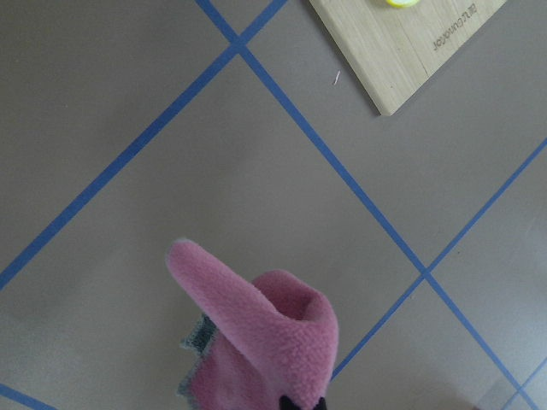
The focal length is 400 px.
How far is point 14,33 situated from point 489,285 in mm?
667

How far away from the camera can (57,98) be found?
1.088ft

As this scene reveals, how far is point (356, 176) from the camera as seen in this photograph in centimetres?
46.5

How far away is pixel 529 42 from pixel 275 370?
0.555 m

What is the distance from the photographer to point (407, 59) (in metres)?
0.430

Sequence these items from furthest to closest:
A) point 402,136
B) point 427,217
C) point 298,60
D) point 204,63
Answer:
point 427,217 > point 402,136 > point 298,60 > point 204,63

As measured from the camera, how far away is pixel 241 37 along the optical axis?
372 mm

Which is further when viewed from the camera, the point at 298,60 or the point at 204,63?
the point at 298,60

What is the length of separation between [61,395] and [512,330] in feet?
2.220

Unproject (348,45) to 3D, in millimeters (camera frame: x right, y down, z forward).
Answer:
(75, -163, 400)

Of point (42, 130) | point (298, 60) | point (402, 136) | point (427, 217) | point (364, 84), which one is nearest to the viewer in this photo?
point (42, 130)

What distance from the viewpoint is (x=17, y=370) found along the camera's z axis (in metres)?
0.381

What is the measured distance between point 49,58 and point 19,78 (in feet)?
0.094

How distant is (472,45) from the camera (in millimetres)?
474

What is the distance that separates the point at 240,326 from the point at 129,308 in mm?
284

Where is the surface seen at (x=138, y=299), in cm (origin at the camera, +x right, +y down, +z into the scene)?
(-13.8, 9.4, 40.7)

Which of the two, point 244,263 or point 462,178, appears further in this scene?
point 462,178

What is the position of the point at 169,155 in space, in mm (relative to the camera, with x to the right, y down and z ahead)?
(-99, -49, 378)

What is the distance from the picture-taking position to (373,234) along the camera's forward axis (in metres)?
0.498

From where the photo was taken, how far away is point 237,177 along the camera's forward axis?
0.410 m

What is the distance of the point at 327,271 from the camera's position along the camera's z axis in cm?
48.8

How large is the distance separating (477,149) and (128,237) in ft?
1.458

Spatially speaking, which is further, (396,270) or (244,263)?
(396,270)
